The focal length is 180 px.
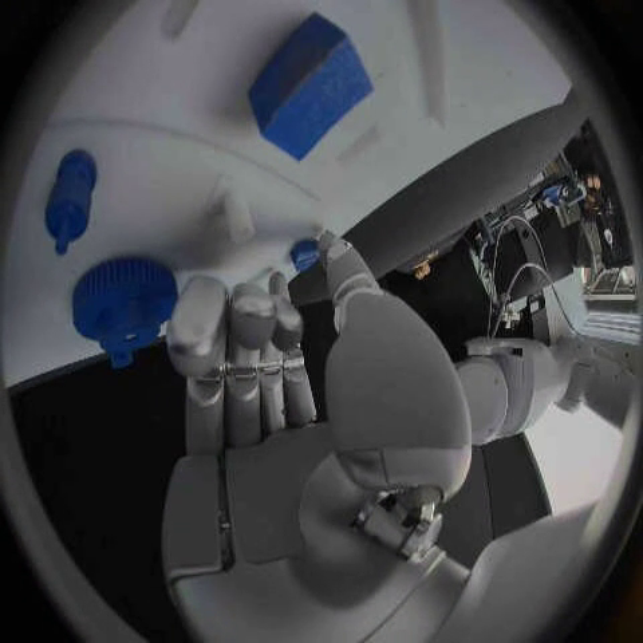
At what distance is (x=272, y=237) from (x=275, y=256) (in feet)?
0.08

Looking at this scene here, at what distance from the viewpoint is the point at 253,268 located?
0.13 m

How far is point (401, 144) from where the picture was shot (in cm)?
7.0

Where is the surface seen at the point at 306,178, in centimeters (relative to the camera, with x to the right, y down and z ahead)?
(-0.5, -5.0, 7.1)

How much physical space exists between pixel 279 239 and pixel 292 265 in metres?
0.05

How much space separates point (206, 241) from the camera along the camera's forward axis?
79 millimetres

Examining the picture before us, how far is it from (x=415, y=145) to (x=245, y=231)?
96 millimetres

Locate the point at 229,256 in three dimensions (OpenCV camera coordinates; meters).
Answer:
(-0.054, -0.032, 0.103)

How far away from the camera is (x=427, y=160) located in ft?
0.29

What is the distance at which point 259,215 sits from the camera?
8.3 centimetres

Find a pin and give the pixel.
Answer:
(70, 197)

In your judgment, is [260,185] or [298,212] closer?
[260,185]

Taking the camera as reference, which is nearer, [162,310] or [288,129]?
[288,129]

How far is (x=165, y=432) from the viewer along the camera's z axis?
0.35 metres

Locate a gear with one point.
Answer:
(122,299)

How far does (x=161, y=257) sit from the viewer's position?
0.07 m

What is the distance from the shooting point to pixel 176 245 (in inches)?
2.69

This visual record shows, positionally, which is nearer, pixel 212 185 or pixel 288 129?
pixel 288 129

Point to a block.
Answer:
(310, 83)

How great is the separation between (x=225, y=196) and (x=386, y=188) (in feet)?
0.33
